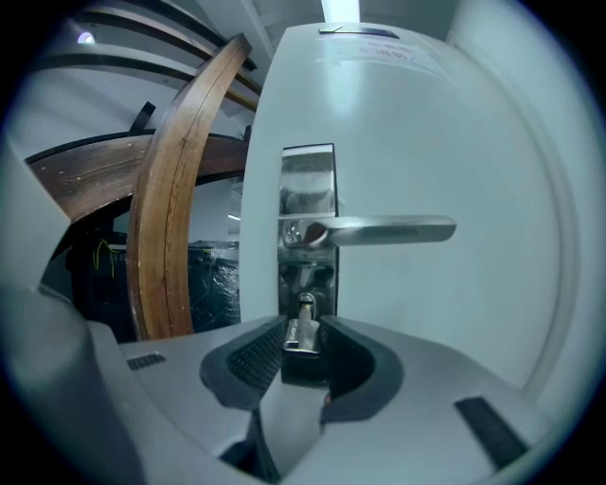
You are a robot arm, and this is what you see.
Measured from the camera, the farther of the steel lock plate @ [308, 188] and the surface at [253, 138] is the surface at [253, 138].
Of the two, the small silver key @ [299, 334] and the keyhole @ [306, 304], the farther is the keyhole.
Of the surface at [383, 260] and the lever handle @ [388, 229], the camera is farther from the surface at [383, 260].
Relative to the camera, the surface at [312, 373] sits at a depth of 14.1cm.
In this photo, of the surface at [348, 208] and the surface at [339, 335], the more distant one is the surface at [348, 208].
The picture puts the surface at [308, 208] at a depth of 15.5cm.
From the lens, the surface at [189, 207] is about 36.1cm away.
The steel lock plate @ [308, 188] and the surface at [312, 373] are 22.4cm apart.
